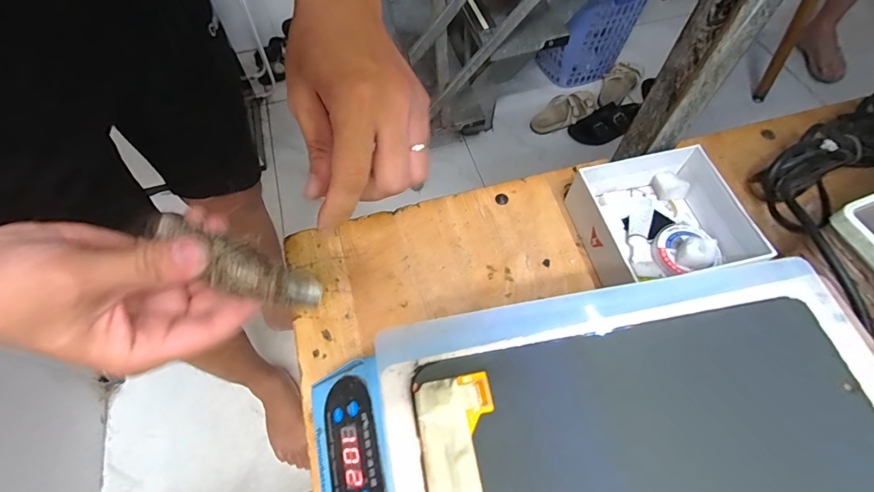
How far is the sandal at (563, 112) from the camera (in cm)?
139.8
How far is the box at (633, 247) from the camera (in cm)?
32.0
